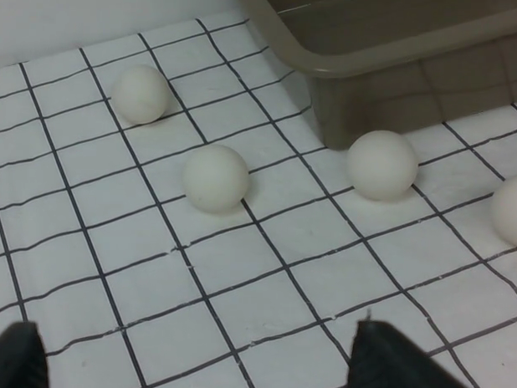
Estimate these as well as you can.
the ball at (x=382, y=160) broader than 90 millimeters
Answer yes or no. No.
